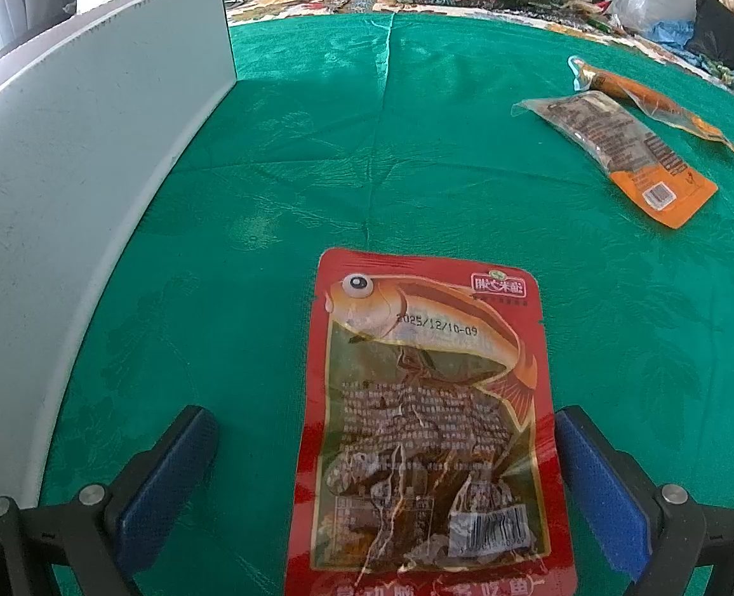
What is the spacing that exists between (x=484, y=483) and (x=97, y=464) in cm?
12.4

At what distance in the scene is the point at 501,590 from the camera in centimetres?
6.9

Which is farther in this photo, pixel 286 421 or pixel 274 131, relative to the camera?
pixel 274 131

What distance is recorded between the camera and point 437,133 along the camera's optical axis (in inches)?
8.00

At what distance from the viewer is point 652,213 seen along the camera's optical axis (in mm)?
163

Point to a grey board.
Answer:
(26, 216)

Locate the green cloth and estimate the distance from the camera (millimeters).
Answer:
[375, 146], 196 millimeters

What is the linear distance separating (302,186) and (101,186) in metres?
0.096

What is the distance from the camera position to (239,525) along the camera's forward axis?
3.73 inches

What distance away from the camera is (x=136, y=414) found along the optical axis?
114mm

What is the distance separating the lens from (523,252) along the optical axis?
0.150 m

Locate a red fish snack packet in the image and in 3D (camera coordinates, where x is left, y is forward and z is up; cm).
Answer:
[425,438], at (-1.5, 9.3, -3.5)

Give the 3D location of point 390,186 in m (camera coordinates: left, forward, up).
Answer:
(-0.011, 0.176, 0.051)

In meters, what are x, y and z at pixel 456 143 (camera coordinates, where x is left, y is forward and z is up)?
(-0.048, 0.197, 0.084)

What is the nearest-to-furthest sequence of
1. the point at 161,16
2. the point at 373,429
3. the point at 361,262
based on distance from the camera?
the point at 373,429 < the point at 361,262 < the point at 161,16

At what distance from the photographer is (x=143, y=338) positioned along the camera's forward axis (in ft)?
0.434

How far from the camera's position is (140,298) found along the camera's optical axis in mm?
143

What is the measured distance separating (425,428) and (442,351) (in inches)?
0.89

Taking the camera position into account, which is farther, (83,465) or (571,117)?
(571,117)

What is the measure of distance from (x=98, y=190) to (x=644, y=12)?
1.397m
